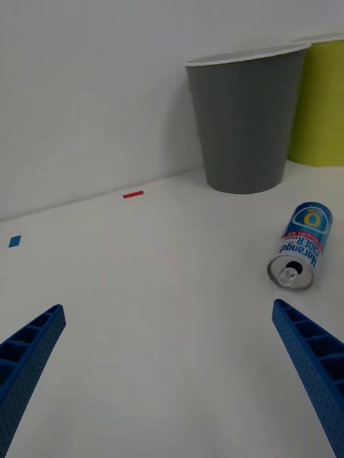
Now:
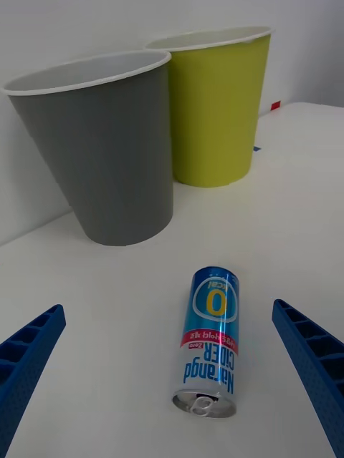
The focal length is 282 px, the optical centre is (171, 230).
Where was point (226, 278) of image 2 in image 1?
[322, 209]
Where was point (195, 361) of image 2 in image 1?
[290, 243]
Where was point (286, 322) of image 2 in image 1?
on the gripper
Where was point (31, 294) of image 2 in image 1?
[166, 212]
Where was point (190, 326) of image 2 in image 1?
[289, 230]
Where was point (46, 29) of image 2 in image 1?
[216, 28]
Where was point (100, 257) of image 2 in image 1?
[218, 199]
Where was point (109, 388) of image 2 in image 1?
[219, 264]
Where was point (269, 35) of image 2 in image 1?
out of view
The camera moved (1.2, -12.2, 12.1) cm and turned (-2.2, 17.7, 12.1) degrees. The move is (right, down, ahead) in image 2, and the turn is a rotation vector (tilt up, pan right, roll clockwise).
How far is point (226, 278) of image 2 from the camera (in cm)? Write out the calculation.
Match in image 1: (322, 209)
Lens distortion: small
Without the rotation = (322, 209) rotated by (2.2, -17.7, -12.1) degrees = (216, 181)
Shift in y = 181 - 278 = -97 px
Pixels from centre = 181 - 230 = -49 px
Depth = (focal length * move down - pixels from centre * move ahead) / shift = (282 * (-12.2) - (-49) * 12.1) / (-97) = (-3440.4 - (-592.9)) / (-97) = -2847.5 / (-97) = 29.4 cm
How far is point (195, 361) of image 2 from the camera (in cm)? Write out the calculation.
Match in image 1: (290, 243)
Lens distortion: small
Without the rotation = (290, 243) rotated by (2.2, -17.7, -12.1) degrees = (196, 217)
Shift in y = 217 - 361 = -144 px
Pixels from centre = 217 - 230 = -13 px
Depth = (focal length * move down - pixels from centre * move ahead) / shift = (282 * (-12.2) - (-13) * 12.1) / (-144) = (-3440.4 - (-157.3)) / (-144) = -3283.1 / (-144) = 22.8 cm
